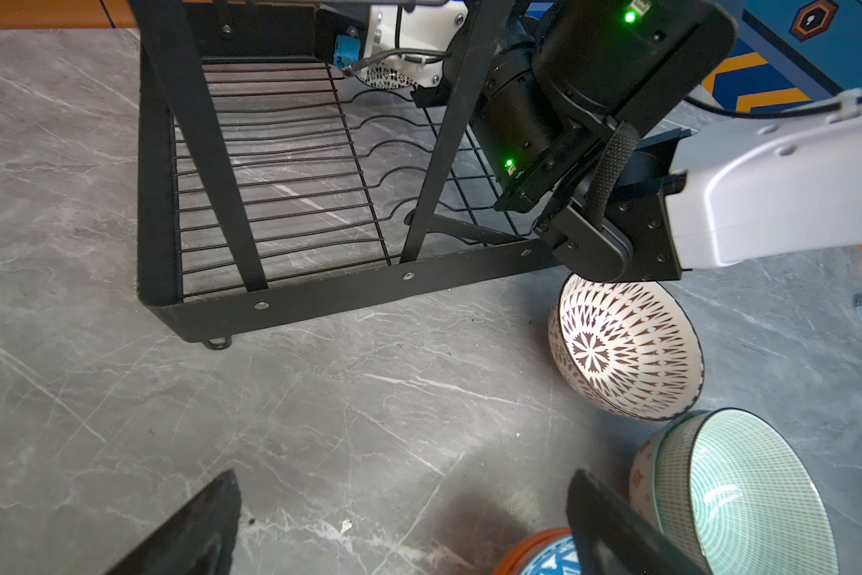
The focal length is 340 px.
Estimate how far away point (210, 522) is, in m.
0.076
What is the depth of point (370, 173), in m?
0.340
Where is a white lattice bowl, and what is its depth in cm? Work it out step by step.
Pixel: (625, 347)
Endpoints: (549, 341), (702, 356)
Size in pixels = √((702 - 549)² + (356 - 341)²) = 154 px
Real size ≈ 11.9 cm
Distance from the camera = focal length × real size / size in pixels = 340 × 11.9 / 154 = 26.3 cm
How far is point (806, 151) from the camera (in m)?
0.144
